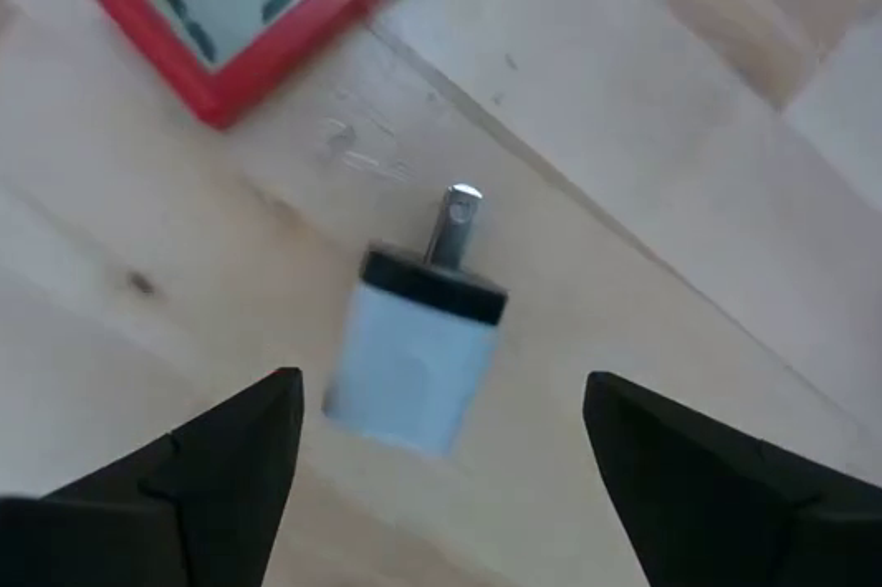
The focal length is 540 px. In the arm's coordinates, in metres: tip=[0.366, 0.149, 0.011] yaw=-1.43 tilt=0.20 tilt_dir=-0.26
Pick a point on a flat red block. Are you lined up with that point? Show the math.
Flat red block: pixel (239, 40)
Going straight down, the gripper lands at: (449, 392)
Error right in the picture: about -0.040 m
Error up in the picture: about 0.067 m
Picture right, in the arm's axes = (cos(yaw), sin(yaw)) = (cos(-1.43), sin(-1.43)) = (0.140, -0.990)
Picture up, in the arm's axes = (-sin(yaw), cos(yaw)) = (0.990, 0.140)
Move = error right * picture right + error up * picture up = -0.040 * (0.140, -0.990) + 0.067 * (0.990, 0.140) = (0.061, 0.049) m
Goal = tip + move = (0.366, 0.149) + (0.061, 0.049) = (0.427, 0.198) m
Distance to move = sqrt(0.061^2 + 0.049^2) = 0.078 m
Lined up (within 0.02 m)? 0.078 >= 0.02, so no
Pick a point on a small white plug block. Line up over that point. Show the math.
Small white plug block: pixel (417, 344)
Going straight down, the gripper lands at: (449, 392)
Error right in the picture: about -0.008 m
Error up in the picture: about 0.014 m
Picture right, in the arm's axes = (cos(yaw), sin(yaw)) = (cos(-1.43), sin(-1.43)) = (0.140, -0.990)
Picture up, in the arm's axes = (-sin(yaw), cos(yaw)) = (0.990, 0.140)
Move = error right * picture right + error up * picture up = -0.008 * (0.140, -0.990) + 0.014 * (0.990, 0.140) = (0.013, 0.010) m
Goal = tip + move = (0.366, 0.149) + (0.013, 0.010) = (0.379, 0.159) m
Distance to move = sqrt(0.013^2 + 0.010^2) = 0.016 m
Already lined up (within 0.02 m)? 0.016 < 0.02, so yes
